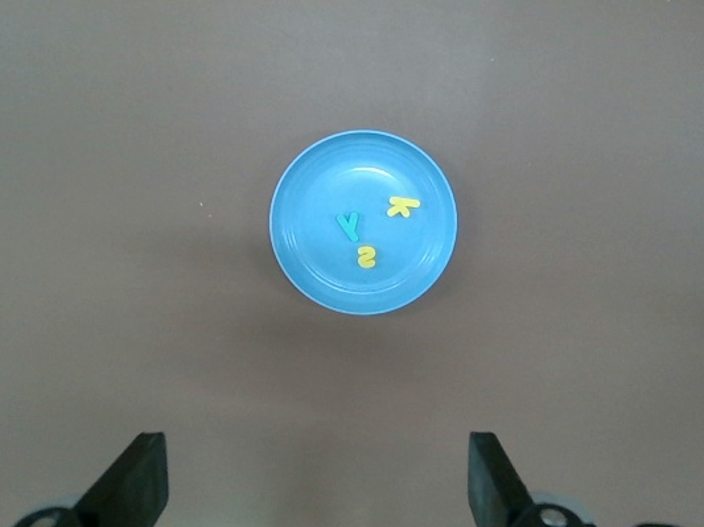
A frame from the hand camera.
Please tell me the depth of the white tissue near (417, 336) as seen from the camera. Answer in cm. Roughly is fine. This image doesn't seem to have a white tissue in it.
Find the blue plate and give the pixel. (414, 258)
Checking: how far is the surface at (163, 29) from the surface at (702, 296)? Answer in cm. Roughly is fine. 66 centimeters
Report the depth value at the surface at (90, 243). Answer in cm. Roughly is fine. 57 centimeters
